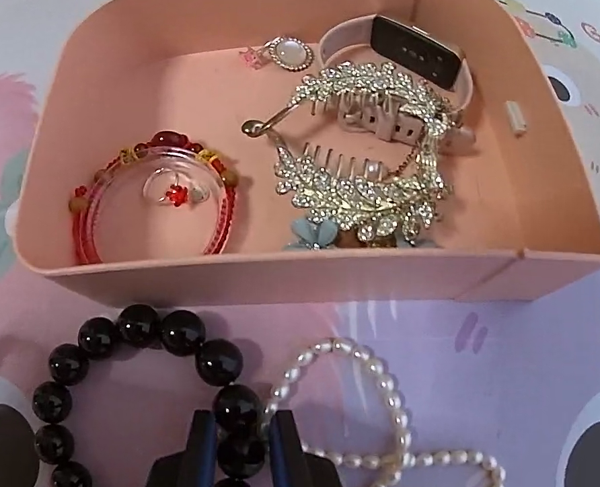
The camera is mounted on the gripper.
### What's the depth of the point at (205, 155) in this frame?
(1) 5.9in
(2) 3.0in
1

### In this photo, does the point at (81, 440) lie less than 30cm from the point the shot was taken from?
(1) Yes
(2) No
1

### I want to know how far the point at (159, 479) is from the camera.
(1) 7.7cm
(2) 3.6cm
1

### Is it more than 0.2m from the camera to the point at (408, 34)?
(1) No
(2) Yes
1

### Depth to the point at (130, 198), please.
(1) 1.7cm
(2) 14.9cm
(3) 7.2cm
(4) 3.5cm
2

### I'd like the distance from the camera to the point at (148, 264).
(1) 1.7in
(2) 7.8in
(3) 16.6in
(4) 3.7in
4

